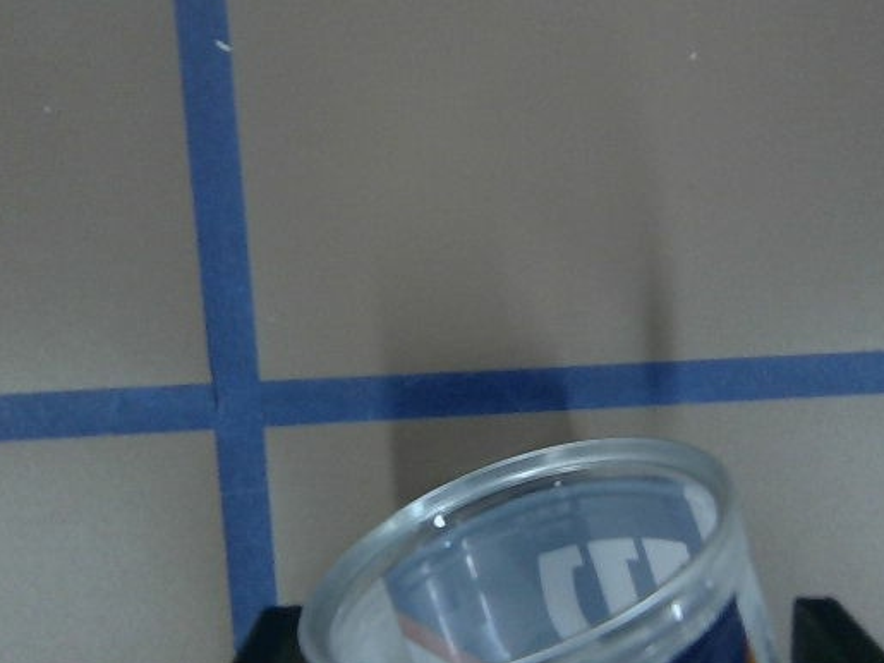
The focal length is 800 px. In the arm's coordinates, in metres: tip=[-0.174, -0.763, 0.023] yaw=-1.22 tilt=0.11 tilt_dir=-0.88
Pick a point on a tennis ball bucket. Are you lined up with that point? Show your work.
Tennis ball bucket: at (562, 595)
Where the gripper would land: (543, 619)
Gap right in the picture ≈ 0.004 m
Gap up in the picture ≈ 0.006 m
Picture right, in the arm's axes = (cos(yaw), sin(yaw)) = (cos(-1.22), sin(-1.22)) = (0.344, -0.939)
Picture up, in the arm's axes = (-sin(yaw), cos(yaw)) = (0.939, 0.344)
Move = gap right × picture right + gap up × picture up = 0.004 × (0.344, -0.939) + 0.006 × (0.939, 0.344) = (0.007, -0.002) m
Goal = tip + move = (-0.174, -0.763) + (0.007, -0.002) = (-0.167, -0.765) m
Distance to move = √(0.007² + (-0.002)²) = 0.007 m
Lined up (within 0.02 m)? 0.007 < 0.02, so yes
